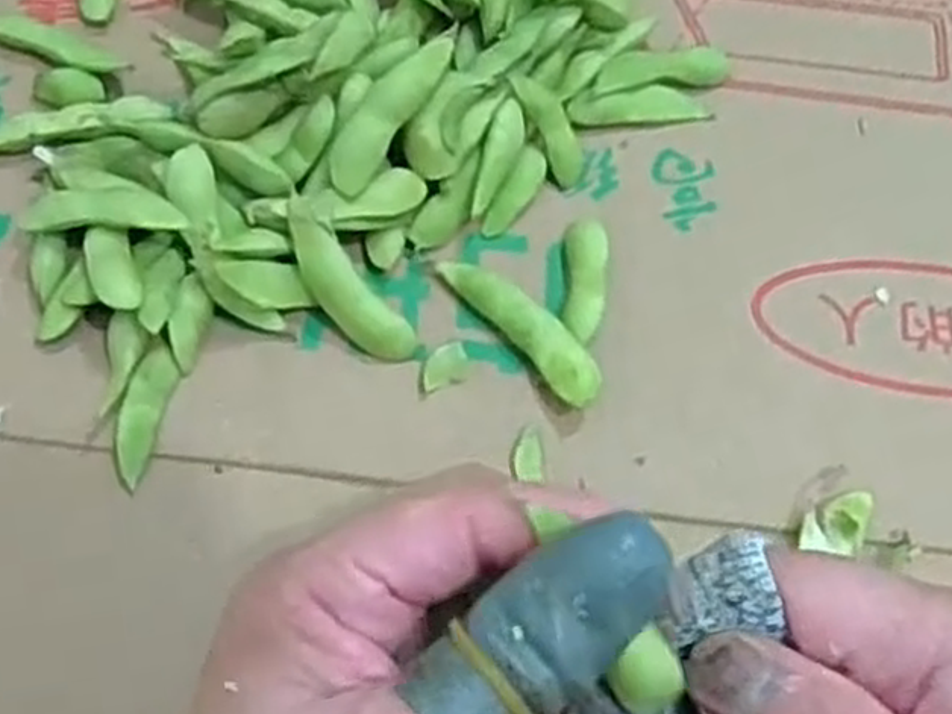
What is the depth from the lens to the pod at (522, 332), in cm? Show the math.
Opposite edges: (447, 261), (589, 405)
Real size parallel to the image plane ≈ 5.6 cm
Size in pixels = √((589 − 447)² + (405 − 261)²) = 202 px
Focal length ≈ 1110 px
Depth = focal length × real size / size in pixels = 1110 × 5.6 / 202 = 30.8 cm
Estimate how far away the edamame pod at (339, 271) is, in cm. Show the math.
Opposite edges: (288, 202), (414, 355)
Real size parallel to the image plane ≈ 5.4 cm
Size in pixels = √((414 − 288)² + (355 − 202)²) = 198 px
Depth = focal length × real size / size in pixels = 1110 × 5.4 / 198 = 30.3 cm
